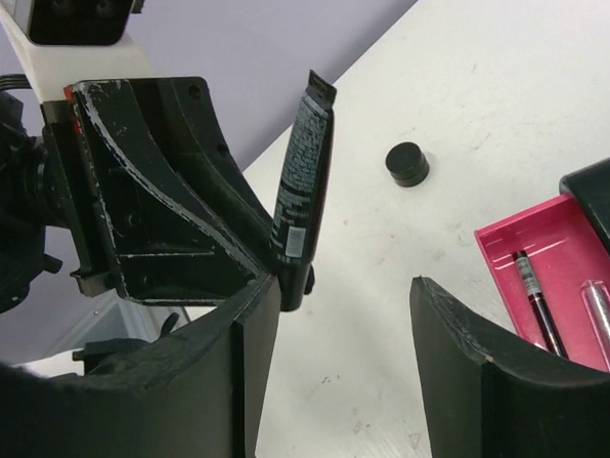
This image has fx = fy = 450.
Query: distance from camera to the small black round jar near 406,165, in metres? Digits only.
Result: 0.511
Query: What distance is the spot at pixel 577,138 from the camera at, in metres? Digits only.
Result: 0.444
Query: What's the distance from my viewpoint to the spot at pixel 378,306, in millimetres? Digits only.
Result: 480
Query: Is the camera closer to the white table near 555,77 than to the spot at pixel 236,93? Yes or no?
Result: yes
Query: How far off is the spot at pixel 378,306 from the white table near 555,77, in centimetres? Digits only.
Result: 34.1
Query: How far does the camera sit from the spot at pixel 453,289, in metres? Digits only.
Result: 0.442
